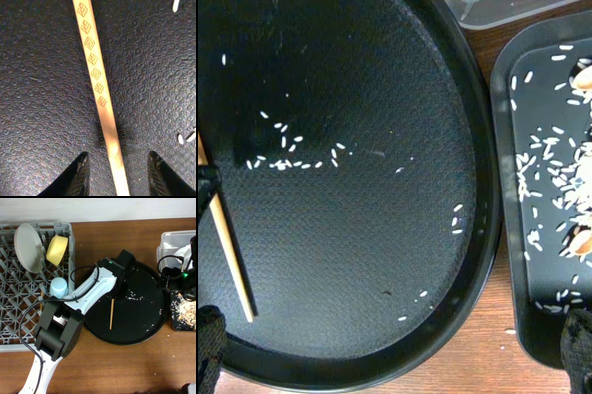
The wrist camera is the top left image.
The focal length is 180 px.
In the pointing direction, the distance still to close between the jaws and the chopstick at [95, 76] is 1.4 centimetres.
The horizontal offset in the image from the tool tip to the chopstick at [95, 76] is 1.1 centimetres to the left.
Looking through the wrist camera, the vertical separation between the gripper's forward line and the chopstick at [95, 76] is 4.3 centimetres up.
